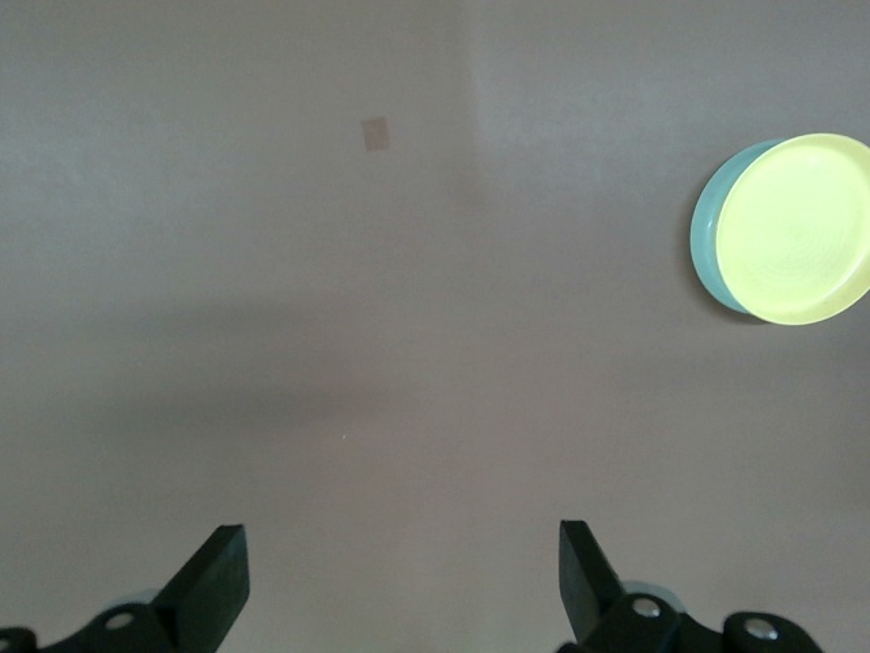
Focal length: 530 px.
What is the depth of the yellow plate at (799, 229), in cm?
52.1
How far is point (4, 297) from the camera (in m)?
0.531
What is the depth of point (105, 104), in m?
0.495
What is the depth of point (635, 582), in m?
0.629
